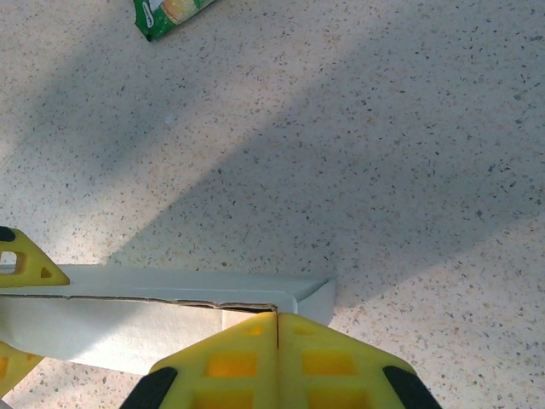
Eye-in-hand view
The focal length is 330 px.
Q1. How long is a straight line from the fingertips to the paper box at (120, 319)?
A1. 6.5 centimetres.

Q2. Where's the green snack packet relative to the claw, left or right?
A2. Left.

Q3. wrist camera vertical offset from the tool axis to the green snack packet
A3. 9.5 centimetres up.

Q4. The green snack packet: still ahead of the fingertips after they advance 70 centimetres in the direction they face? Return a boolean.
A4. False

